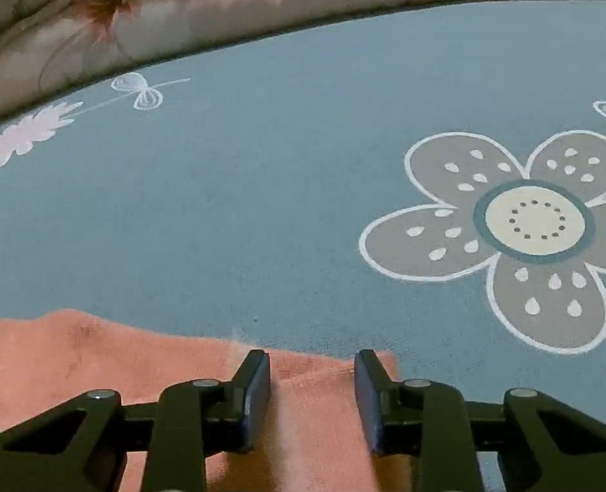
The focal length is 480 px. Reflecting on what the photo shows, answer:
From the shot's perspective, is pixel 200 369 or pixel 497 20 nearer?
pixel 200 369

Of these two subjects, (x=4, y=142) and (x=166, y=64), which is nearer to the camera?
(x=4, y=142)

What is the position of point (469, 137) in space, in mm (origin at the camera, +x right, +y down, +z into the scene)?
(100, -66, 273)

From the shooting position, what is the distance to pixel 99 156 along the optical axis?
33.4 centimetres

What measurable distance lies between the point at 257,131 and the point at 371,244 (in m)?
0.14

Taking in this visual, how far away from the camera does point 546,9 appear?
0.45 meters

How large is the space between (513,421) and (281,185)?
205 mm

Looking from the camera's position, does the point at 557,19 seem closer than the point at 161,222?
No

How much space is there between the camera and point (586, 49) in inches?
13.94

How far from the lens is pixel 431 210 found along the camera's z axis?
9.11 inches

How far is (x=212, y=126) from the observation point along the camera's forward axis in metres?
0.34

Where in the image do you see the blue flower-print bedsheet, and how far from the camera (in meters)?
[266, 198], 0.259 meters

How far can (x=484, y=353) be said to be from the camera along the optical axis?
16.6 cm

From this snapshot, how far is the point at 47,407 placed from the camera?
158 mm

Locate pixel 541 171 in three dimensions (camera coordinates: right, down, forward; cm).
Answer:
(13.1, -4.1, 23.8)

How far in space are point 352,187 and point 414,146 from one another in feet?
0.17

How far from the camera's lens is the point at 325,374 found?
0.14 meters

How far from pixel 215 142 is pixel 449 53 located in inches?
8.34
